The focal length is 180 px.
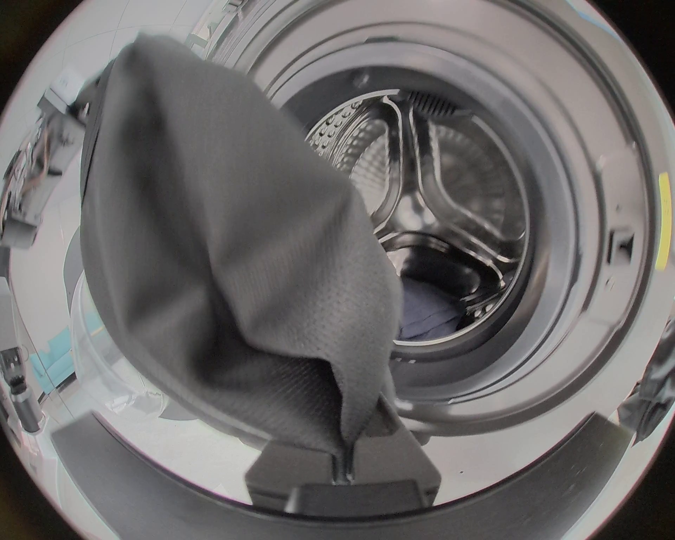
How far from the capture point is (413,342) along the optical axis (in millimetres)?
227

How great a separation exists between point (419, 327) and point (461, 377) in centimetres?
12.3

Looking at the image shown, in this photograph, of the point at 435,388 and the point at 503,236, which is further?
the point at 503,236

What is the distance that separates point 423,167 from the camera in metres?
0.32

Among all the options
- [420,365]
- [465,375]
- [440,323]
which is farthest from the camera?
[440,323]

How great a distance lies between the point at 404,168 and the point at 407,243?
16.1cm

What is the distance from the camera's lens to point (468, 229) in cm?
30.6

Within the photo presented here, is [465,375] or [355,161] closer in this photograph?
[465,375]

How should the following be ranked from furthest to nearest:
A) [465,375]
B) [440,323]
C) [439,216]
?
[439,216], [440,323], [465,375]

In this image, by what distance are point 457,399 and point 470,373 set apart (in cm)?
3.1

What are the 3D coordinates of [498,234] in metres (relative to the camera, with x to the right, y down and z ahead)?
(0.306, -0.066, 0.273)

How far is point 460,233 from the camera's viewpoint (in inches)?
12.49

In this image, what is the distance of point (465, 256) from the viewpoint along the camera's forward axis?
0.33 m

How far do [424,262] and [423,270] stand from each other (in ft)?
0.07

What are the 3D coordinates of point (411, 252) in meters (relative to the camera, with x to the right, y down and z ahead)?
(0.173, -0.039, 0.403)

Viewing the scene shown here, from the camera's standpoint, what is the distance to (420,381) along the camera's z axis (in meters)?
0.16

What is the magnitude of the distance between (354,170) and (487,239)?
1.087ft

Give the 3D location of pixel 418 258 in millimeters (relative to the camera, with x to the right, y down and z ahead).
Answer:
(187, -25, 399)

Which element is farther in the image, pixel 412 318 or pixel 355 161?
pixel 355 161

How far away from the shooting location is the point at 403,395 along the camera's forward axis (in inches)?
6.39

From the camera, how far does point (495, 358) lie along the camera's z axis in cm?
10.0

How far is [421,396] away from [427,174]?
37.0 centimetres

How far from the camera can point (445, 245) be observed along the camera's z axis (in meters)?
0.34
